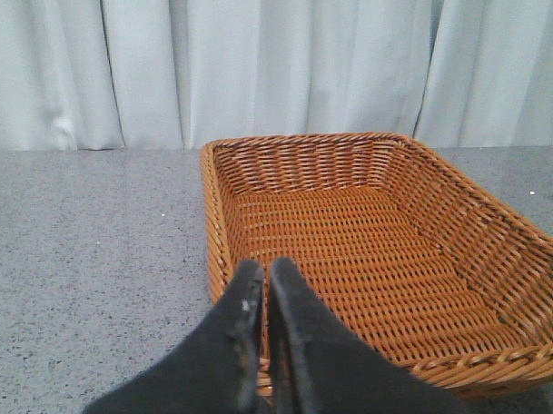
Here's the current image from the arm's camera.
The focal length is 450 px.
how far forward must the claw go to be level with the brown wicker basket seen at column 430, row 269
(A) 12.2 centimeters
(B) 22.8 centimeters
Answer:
B
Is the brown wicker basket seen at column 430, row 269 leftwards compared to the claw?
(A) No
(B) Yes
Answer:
A
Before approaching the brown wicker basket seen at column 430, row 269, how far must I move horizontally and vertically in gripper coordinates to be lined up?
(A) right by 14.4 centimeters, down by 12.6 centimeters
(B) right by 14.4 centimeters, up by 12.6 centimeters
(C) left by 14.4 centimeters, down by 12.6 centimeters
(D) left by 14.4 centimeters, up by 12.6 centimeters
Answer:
A
